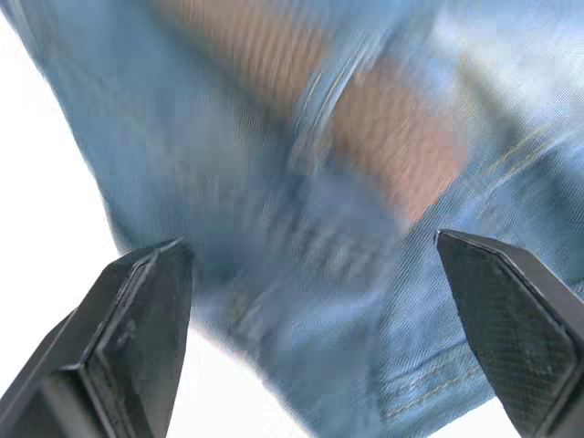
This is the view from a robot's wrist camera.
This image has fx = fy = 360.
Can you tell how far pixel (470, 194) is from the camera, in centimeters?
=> I'd say 12.6 cm.
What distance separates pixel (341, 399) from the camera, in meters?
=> Estimated at 0.118 m.
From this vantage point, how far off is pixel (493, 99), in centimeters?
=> I'd say 13.3 cm.
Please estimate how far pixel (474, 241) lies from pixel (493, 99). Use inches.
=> I'd say 3.1 in.
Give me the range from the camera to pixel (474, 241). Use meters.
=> About 0.084 m.
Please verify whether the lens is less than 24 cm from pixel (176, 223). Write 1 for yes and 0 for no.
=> 1
